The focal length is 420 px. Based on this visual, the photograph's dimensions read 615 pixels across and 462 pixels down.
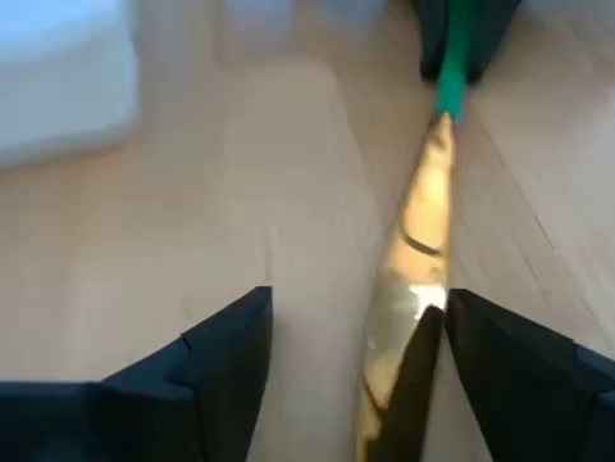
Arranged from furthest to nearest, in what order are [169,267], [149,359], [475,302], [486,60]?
[486,60] > [169,267] > [475,302] > [149,359]

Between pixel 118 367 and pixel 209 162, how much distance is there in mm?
71

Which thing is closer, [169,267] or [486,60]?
[169,267]

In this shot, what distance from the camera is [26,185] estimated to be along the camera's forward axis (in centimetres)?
14.2

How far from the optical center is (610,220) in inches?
4.85

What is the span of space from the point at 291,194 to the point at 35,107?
0.283 ft

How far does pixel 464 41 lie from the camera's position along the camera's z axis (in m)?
0.152

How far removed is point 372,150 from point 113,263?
0.090 meters

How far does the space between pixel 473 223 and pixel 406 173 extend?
2.7 cm

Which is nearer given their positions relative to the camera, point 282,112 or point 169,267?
point 169,267

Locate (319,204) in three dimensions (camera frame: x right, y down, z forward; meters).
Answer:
(0.004, -0.008, 0.131)

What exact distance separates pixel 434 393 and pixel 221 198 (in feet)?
0.278

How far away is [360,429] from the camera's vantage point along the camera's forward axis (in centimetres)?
9.3

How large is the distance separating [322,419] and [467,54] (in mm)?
134

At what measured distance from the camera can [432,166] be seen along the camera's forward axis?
0.130 meters

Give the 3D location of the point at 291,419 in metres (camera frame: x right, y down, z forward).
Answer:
(-0.004, 0.045, 0.098)

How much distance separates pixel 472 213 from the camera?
127mm

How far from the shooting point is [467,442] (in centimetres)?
9.3

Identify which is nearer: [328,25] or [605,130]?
[605,130]

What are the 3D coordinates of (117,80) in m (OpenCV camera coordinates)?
(-0.064, -0.050, 0.139)

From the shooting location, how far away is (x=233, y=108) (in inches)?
6.20

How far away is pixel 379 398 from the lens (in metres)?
0.095

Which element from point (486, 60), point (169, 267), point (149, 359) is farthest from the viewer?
point (486, 60)
